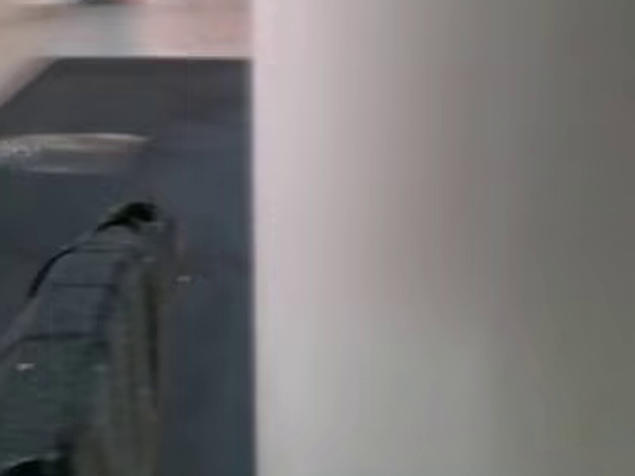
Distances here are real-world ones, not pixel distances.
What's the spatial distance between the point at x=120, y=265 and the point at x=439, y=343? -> Around 3.7 centimetres.
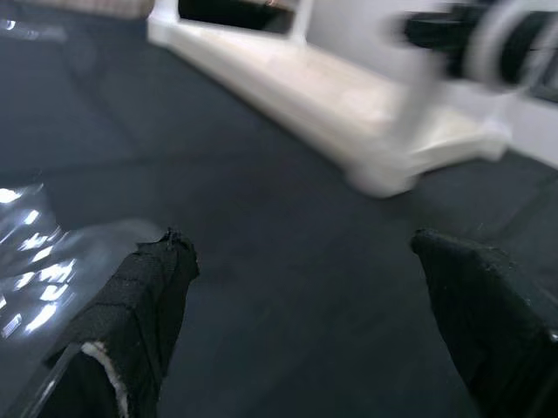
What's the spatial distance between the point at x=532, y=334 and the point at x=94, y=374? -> Around 7.3 centimetres.
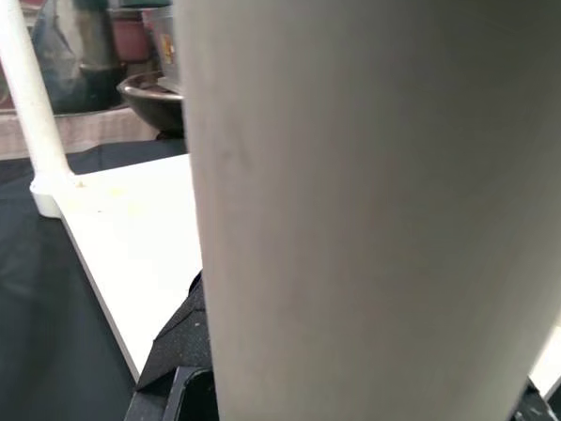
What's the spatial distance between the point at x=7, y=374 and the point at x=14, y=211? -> Around 25.6 centimetres.
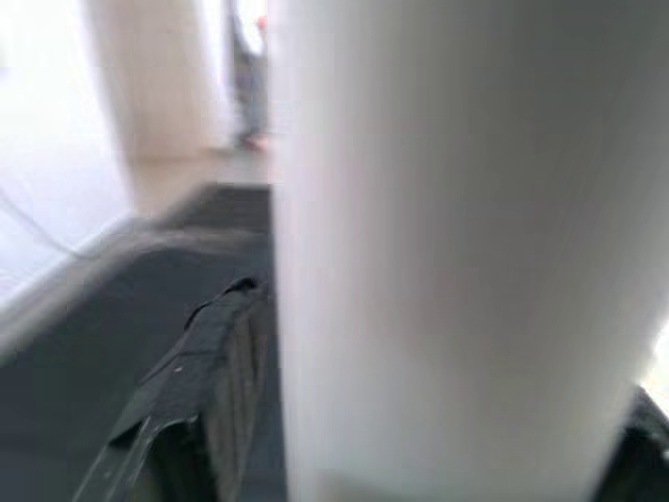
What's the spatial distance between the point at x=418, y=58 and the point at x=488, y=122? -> Around 1.1 centimetres.
